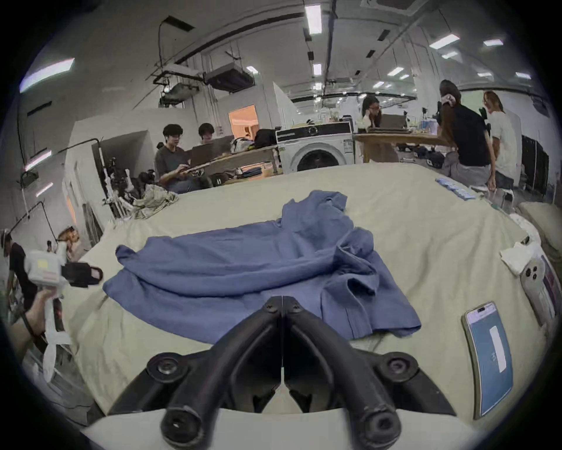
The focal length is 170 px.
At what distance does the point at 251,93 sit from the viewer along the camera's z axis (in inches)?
187.47

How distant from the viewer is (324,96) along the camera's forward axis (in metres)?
5.877

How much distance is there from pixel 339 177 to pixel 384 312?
24.33 inches

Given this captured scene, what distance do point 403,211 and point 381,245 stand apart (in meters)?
0.159

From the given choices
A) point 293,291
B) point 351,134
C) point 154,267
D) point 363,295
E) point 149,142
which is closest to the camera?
point 363,295

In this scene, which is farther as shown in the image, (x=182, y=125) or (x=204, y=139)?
(x=182, y=125)

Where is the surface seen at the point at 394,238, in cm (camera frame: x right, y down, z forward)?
(20.7, 2.3, 25.8)

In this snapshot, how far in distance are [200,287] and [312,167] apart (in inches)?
49.27

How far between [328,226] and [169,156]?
1977 mm

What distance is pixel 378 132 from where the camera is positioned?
100.7 centimetres

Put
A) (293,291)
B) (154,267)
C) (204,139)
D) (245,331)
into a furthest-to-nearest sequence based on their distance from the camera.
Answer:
(204,139), (154,267), (293,291), (245,331)

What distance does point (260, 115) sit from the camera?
204.84 inches

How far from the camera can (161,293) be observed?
0.238m

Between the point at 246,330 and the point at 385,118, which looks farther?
the point at 385,118

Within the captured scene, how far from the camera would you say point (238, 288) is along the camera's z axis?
0.226 meters

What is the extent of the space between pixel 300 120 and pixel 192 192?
723.8 centimetres

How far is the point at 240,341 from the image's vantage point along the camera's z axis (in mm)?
67

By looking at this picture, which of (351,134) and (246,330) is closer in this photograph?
(246,330)

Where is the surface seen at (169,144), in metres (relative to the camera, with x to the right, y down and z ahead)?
(-1.243, -0.898, 1.452)

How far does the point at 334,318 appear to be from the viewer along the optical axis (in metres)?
0.151

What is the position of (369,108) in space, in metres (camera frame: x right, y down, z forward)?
(1.000, -1.319, 1.413)

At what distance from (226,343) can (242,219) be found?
40.9 cm

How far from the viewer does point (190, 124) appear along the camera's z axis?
481.4 centimetres
